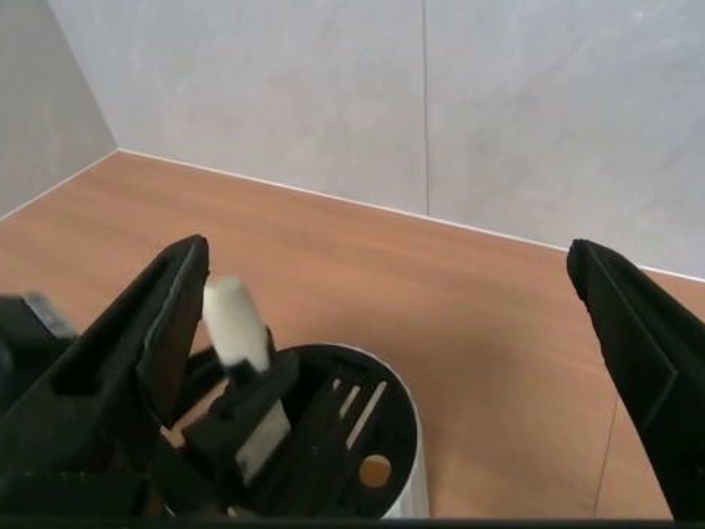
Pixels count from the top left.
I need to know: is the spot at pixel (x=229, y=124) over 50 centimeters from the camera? yes
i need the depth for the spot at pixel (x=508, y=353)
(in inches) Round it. Relative to the camera, the spot at pixel (x=508, y=353) sits at a depth of 23 inches.
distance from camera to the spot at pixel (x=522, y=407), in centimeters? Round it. Measured from the camera, the spot at pixel (x=522, y=407) is 53 centimeters away.
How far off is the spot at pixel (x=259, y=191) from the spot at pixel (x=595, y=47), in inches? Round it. A string stretched from the spot at pixel (x=595, y=47) to the spot at pixel (x=259, y=191) would measure 24 inches.
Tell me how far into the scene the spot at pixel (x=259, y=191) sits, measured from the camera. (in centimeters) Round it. Along the camera's viewing axis, the spot at pixel (x=259, y=191) is 91 centimeters out.
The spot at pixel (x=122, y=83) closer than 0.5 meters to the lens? no
